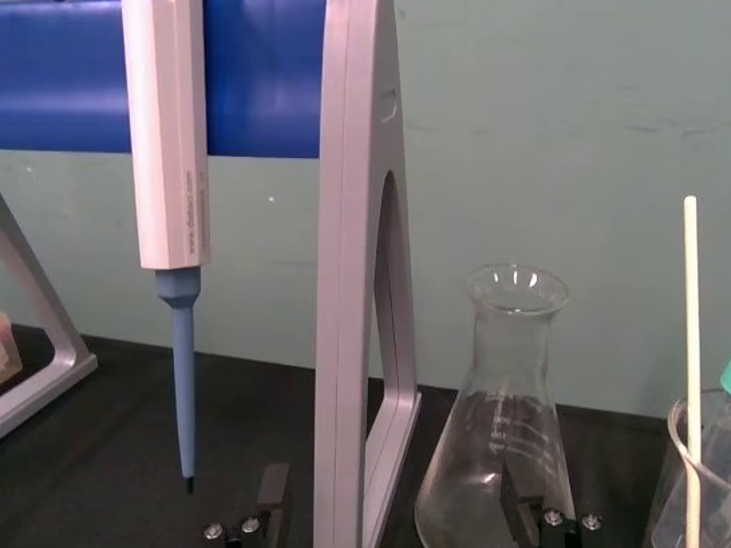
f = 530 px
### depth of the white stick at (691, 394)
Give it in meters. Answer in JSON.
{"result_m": 0.229}

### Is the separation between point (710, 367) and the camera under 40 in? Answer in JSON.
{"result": true}

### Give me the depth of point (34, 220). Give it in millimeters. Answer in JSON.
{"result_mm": 836}

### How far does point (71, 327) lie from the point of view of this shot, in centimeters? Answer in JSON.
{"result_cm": 42.2}

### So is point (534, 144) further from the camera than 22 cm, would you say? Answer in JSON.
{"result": true}

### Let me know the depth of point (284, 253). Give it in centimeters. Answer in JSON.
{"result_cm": 71.5}

